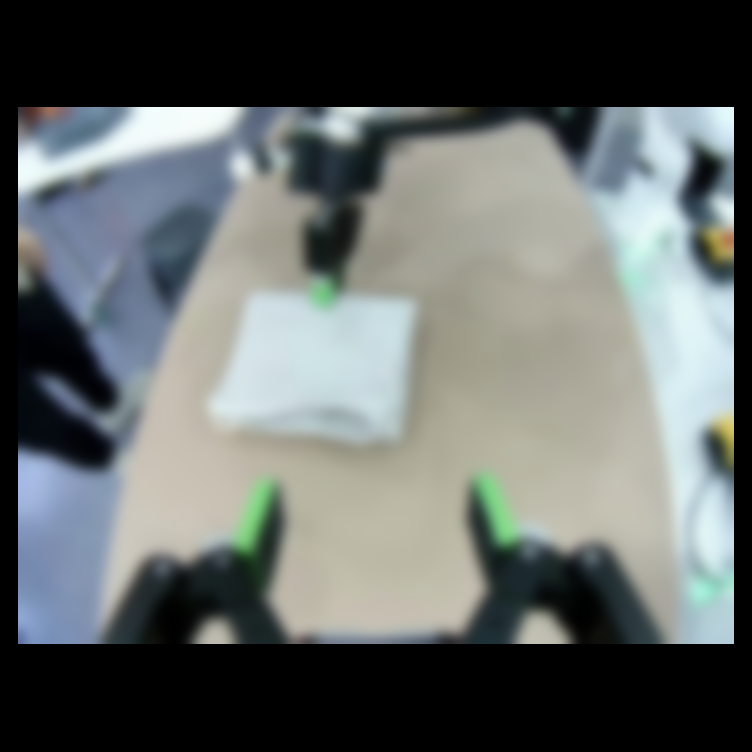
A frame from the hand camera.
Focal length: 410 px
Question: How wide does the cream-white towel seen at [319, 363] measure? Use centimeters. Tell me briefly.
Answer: Looks like 19.5cm.

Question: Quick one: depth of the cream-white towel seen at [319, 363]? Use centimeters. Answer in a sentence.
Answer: It's about 42.8cm away.

